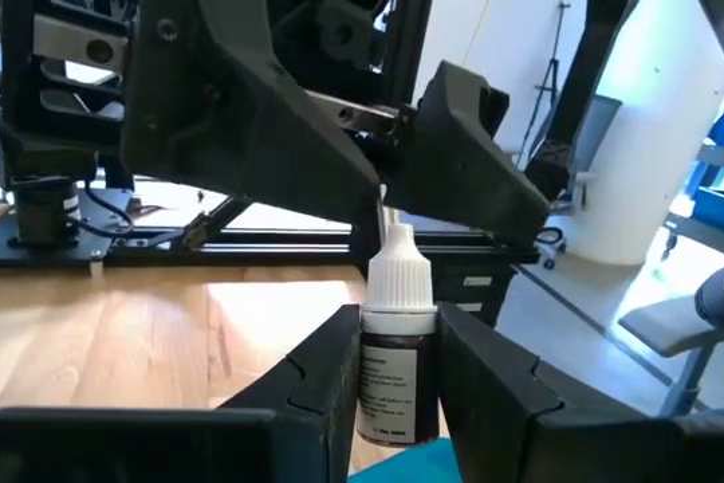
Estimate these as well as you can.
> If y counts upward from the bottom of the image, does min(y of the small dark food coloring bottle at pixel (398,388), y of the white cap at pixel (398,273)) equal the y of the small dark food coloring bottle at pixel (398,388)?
yes
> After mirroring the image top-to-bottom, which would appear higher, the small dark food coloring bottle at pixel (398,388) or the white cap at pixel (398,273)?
the small dark food coloring bottle
